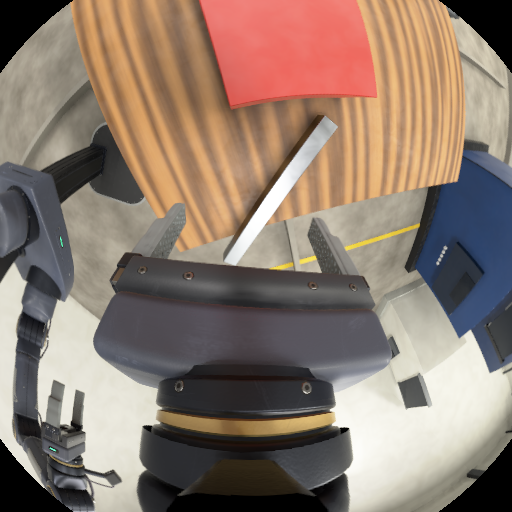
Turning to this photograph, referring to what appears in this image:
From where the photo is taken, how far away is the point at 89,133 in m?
0.754

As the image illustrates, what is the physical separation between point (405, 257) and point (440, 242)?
2.082 feet

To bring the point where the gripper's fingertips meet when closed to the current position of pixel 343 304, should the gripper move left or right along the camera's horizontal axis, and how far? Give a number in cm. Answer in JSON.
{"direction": "right", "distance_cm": 4.2}

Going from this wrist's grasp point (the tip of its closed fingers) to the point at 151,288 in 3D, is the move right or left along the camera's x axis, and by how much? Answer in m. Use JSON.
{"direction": "left", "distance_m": 0.033}

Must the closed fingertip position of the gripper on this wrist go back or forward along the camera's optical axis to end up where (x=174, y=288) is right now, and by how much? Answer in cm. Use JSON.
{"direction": "back", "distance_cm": 9.6}

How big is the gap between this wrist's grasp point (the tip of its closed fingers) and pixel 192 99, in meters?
0.286

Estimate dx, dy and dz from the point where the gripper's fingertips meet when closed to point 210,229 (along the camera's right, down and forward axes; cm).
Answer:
(-10.3, -3.2, 28.4)

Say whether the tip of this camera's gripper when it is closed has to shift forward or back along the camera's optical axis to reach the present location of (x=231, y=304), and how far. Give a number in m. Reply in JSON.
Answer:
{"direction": "back", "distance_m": 0.095}

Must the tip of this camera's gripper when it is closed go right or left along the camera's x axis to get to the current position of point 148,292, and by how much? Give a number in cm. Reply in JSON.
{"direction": "left", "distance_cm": 3.3}

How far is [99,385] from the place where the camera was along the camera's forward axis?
171.6 centimetres

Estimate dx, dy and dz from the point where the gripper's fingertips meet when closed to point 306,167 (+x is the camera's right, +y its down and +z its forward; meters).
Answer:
(0.104, -0.138, 0.169)

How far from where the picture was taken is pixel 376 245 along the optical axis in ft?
5.857

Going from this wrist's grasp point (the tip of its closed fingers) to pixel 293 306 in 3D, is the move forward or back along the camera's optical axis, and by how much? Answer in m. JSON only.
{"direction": "back", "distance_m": 0.094}

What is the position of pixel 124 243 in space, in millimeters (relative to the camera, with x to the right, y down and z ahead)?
(-1188, -113, 1426)

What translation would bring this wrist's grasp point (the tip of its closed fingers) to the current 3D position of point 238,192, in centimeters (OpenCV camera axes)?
(-3.1, -10.4, 22.9)

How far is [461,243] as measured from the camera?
3.520 ft

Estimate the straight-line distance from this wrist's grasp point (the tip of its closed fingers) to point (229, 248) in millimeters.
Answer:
305

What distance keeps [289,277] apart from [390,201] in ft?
6.248

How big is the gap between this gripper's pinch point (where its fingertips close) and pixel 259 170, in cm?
24.7

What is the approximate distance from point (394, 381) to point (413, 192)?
10.772 ft
